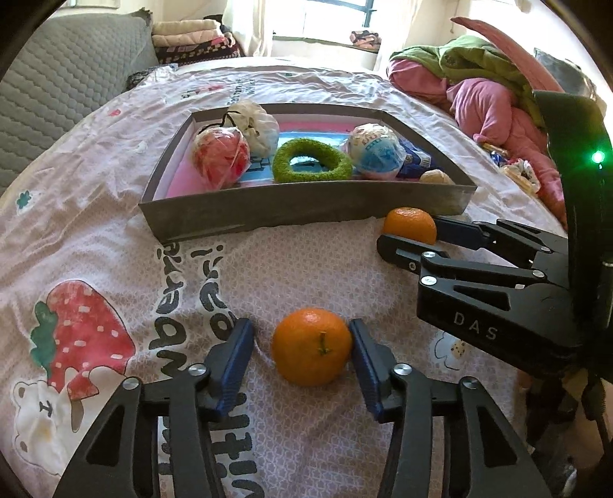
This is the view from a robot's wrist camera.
Quick one: the point at [259, 78] or the point at [387, 74], which is farther out from the camera?
Answer: point at [387, 74]
Is it the point at [205, 297] or the point at [314, 153] that's closer to the camera?
Answer: point at [205, 297]
From this vantage point, how far off is the point at [332, 325] in cm?
Answer: 9.9
what is distance of the point at [466, 201] to the camera
Report lengths in cm.
Answer: 19.7
Find the depth of the point at [149, 300]. Report lengths in cm.
Answer: 11.7
